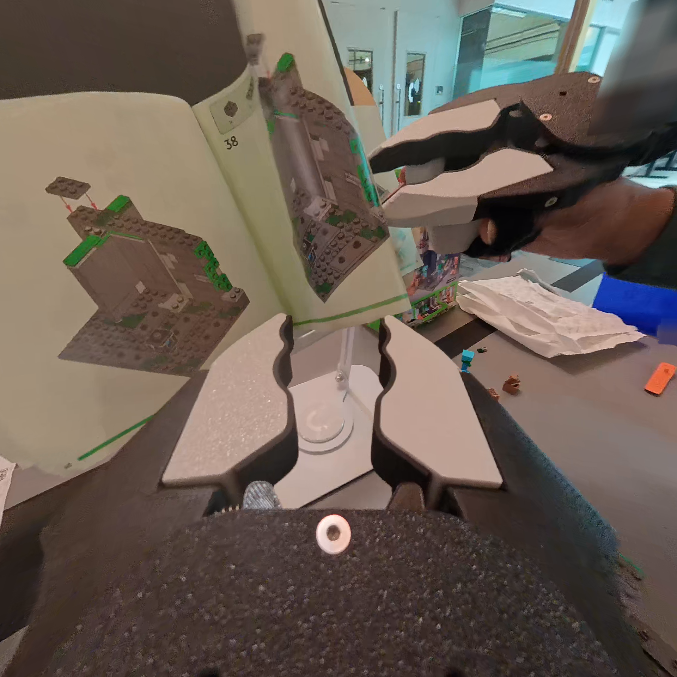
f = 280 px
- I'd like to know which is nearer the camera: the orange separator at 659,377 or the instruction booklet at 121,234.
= instruction booklet
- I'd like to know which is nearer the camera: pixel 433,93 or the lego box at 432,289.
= lego box at 432,289
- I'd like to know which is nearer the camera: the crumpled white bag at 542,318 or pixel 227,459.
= pixel 227,459
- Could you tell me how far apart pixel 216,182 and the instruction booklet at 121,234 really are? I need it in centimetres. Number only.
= 7.4
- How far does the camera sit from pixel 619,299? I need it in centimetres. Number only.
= 50.1
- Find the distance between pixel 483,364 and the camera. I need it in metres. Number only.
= 0.451
